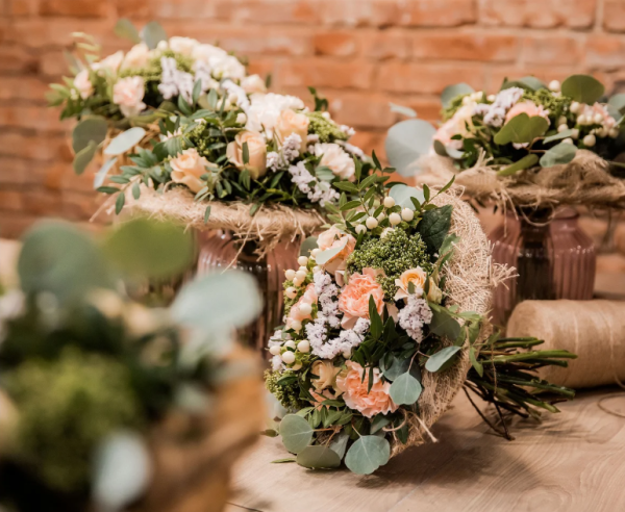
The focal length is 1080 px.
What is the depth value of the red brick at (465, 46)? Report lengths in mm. It's about 2050 millimeters away.
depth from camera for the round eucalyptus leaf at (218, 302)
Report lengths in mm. Its depth is about 731 millimeters.
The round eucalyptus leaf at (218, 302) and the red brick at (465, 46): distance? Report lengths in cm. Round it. Roughly 143 centimeters in a straight line.
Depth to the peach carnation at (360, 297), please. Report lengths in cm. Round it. 112 centimeters, roughly.
